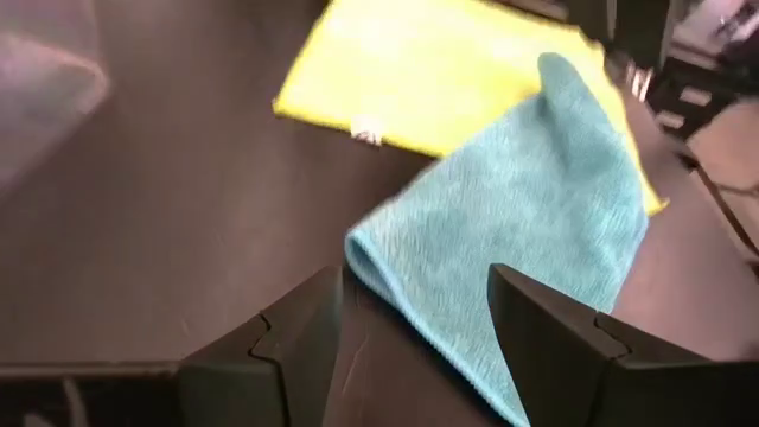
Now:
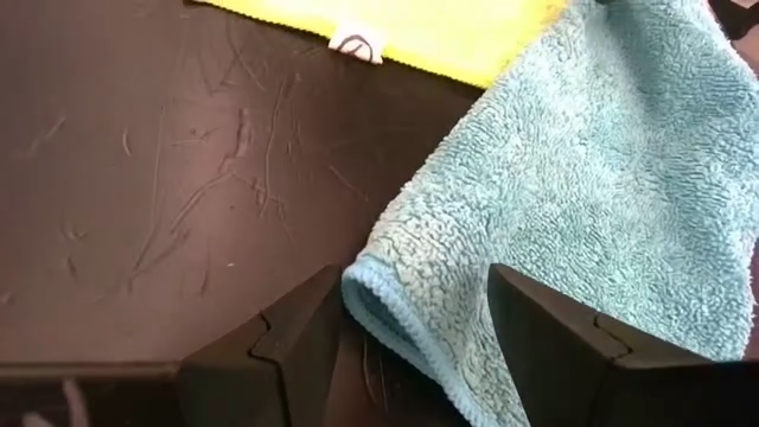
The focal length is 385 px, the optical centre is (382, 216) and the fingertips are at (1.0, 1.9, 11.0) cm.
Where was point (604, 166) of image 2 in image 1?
[525, 206]
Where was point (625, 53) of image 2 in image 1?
[548, 137]
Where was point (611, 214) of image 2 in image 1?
[527, 233]
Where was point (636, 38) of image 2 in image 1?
[553, 127]
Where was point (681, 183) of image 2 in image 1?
[575, 213]
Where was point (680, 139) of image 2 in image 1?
[580, 188]
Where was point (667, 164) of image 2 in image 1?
[567, 201]
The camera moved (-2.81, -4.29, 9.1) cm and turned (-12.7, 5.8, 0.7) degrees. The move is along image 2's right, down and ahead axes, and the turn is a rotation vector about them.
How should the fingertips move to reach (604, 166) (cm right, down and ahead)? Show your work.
Same point in image 1: (525, 206)
Lens distortion: small
Without the rotation = (525, 206) rotated by (12.7, -5.8, -0.7) degrees = (485, 119)
Disparity in x = 485 - 604 = -119 px
Pixels from centre = 485 - 382 = 103 px
Depth = (focal length × move right - pixels from centre × move ahead) / disparity = (385 × (-2.81) - 103 × 9.1) / (-119) = (-1081.85 - 937.3) / (-119) = -2019.15 / (-119) = 17.0 cm
Right of the camera = (x - centre x) × depth / focal length = (604 - 382) × 17.0 / 385 = 9.8 cm
Down from the camera = (y - centre y) × depth / focal length = (166 - 216) × 17.0 / 385 = -2.2 cm
Offset = (right, down, depth) - fingertips = (9.8, -2.2, 17.0) - (1.0, 1.9, 11.0) = (8.8, -4.1, 6.0) cm
If I closed now, would that point be between the fingertips? no
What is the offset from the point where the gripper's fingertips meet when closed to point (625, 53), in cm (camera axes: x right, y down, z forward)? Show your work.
Same point in image 1: (548, 137)
Lens distortion: small
Without the rotation = (548, 137) rotated by (12.7, -5.8, -0.7) degrees = (512, 45)
Disparity in x = 512 - 625 = -113 px
Pixels from centre = 512 - 382 = 130 px
Depth = (focal length × move right - pixels from centre × move ahead) / disparity = (385 × (-2.81) - 130 × 9.1) / (-113) = (-1081.85 - 1183) / (-113) = -2264.85 / (-113) = 20.0 cm
Right of the camera ≈ 12.8 cm
Down from the camera ≈ -8.6 cm
Offset = (right, down, depth) - fingertips = (12.8, -8.6, 20.0) - (1.0, 1.9, 11.0) = (11.8, -10.5, 9.0) cm
If I closed now, would that point be between the fingertips? no
